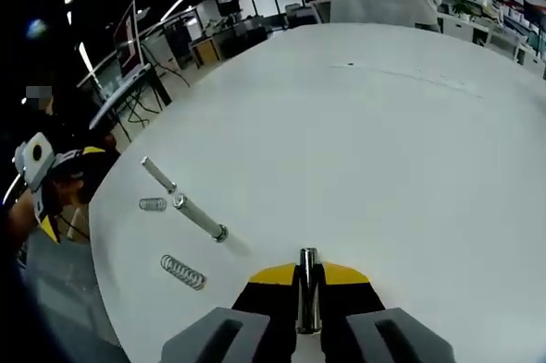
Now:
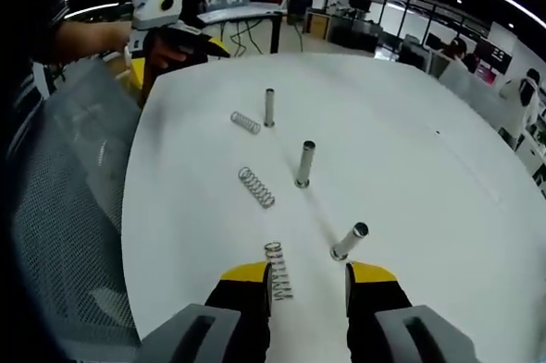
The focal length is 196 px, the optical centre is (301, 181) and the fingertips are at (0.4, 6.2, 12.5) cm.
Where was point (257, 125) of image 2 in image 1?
[160, 199]
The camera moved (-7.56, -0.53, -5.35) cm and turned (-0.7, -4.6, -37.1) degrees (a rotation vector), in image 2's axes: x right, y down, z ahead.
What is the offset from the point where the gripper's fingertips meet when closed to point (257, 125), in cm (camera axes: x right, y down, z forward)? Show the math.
Match in image 1: (160, 199)
Lens distortion: too large to triangulate
Depth ≈ 26.6 cm
Right of the camera ≈ -6.2 cm
Down from the camera ≈ -8.0 cm
Offset = (right, down, depth) - fingertips = (-6.2, -8.0, 26.6) - (0.4, 6.2, 12.5) = (-6.6, -14.2, 14.1) cm
Between the fingers? no
